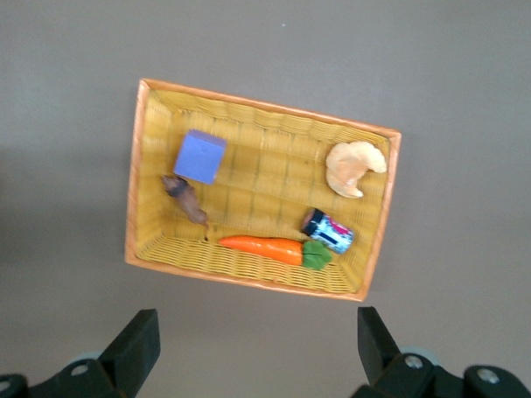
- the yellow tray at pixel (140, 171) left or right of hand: left
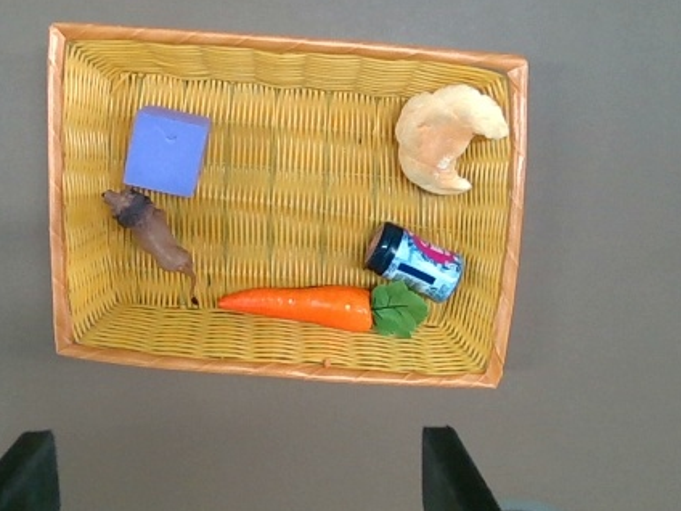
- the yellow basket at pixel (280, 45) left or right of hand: right
